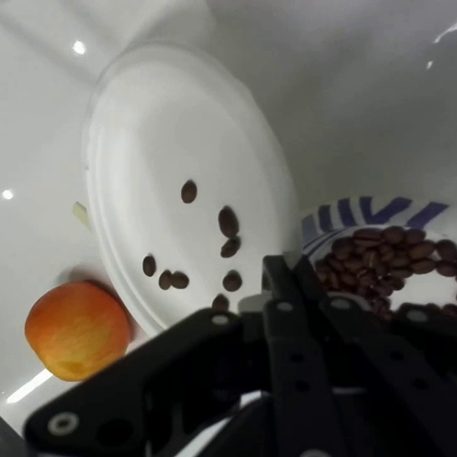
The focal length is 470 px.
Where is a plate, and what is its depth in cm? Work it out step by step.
Location: (176, 146)
Endpoints: (146, 46), (218, 296)
Size in the image = √((218 − 146)² + (296 − 46)²) = 260 px
Physical size ≈ 11.3 cm
Depth = focal length × physical size / size in the image = 470 × 11.3 / 260 = 20.4 cm
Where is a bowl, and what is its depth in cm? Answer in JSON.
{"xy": [426, 289], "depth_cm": 20.3}
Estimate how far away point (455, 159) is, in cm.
18.6
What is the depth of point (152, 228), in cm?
23.2
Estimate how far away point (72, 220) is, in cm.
33.4
